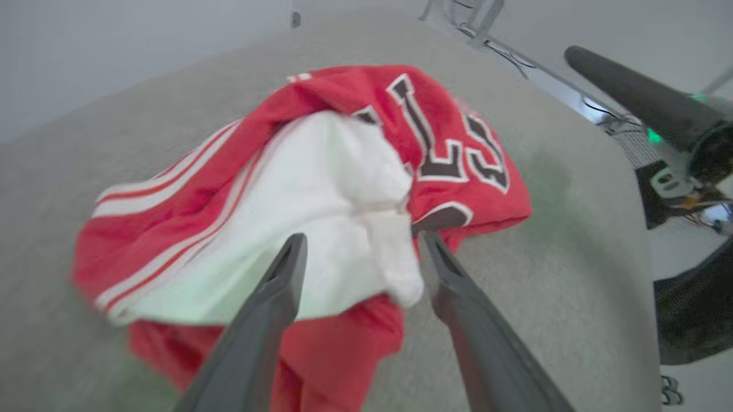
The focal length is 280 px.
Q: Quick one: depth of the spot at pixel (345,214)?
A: ~0.134 m
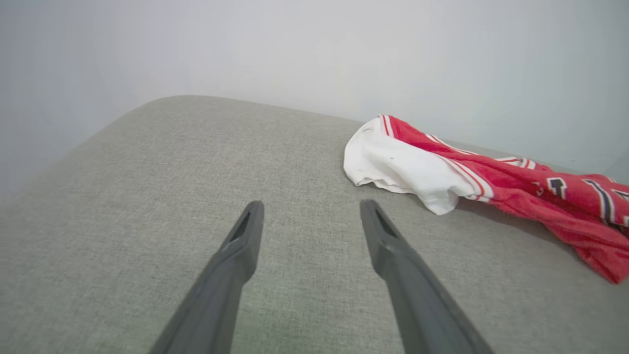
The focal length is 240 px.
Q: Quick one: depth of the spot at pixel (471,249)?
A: ~0.206 m
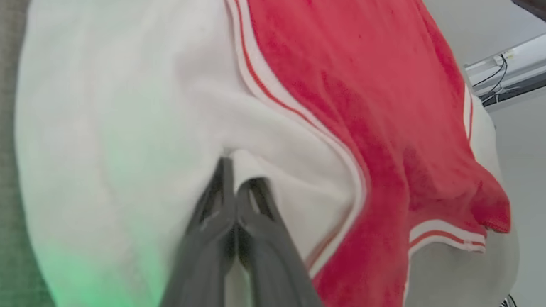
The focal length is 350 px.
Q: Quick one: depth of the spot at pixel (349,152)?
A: ~0.143 m
